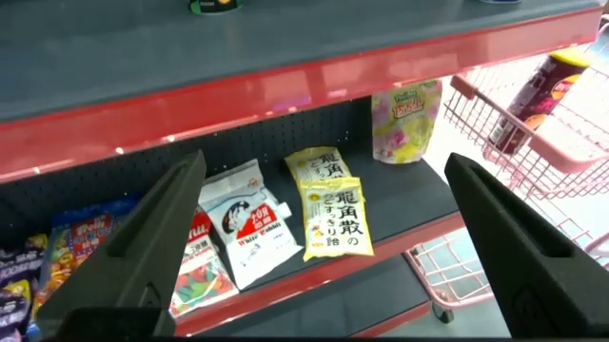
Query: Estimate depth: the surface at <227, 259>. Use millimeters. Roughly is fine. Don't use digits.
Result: Five hundred seventy-four millimetres
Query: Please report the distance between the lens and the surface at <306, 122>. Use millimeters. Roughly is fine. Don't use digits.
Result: Seven hundred four millimetres
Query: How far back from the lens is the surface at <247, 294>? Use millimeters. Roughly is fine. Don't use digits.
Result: Five hundred thirty-eight millimetres
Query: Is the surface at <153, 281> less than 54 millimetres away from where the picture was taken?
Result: No
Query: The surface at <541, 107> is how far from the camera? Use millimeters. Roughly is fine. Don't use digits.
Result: Five hundred fifty-nine millimetres
